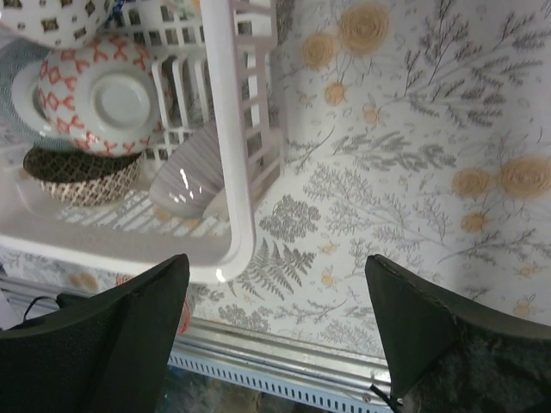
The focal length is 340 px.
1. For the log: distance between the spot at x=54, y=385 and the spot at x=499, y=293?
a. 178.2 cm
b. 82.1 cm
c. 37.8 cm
c
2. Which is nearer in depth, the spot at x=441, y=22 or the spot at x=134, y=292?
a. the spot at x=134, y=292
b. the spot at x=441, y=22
a
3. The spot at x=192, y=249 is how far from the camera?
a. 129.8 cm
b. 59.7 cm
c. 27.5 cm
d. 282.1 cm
c
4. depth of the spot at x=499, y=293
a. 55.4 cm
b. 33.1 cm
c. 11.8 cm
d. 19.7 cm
b
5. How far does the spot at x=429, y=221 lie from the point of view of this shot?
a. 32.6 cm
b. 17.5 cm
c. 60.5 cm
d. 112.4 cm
a
